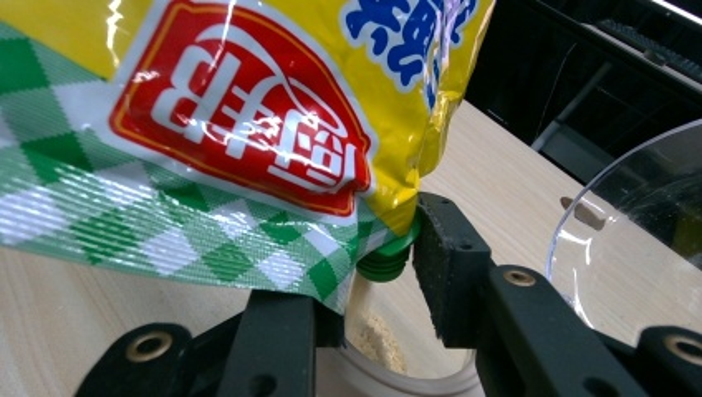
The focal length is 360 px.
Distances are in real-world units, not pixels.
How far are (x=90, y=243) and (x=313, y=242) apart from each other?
36 millimetres

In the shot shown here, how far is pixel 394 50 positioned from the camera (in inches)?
2.80

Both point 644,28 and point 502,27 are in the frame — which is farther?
point 502,27

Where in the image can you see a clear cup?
[398,364]

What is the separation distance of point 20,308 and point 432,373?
0.204 m

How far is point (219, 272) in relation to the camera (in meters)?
0.061

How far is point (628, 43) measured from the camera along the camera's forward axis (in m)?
1.171

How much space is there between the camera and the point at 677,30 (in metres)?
1.325

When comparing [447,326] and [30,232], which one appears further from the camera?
[447,326]

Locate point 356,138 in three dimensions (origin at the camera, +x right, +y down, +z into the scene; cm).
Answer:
(0.1, -1.2, 7.3)

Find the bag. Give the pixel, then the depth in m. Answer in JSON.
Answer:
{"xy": [249, 124], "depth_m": 0.061}

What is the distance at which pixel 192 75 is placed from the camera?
5.5cm

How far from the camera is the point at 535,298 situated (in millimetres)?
67

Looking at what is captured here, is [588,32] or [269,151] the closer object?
[269,151]

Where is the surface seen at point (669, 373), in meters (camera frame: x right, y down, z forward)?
(0.049, 0.027, 0.055)

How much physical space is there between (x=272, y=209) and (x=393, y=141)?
2.9 centimetres

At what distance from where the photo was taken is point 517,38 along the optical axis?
1.713 meters

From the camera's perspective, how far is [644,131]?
149.7cm

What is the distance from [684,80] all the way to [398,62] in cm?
138.1
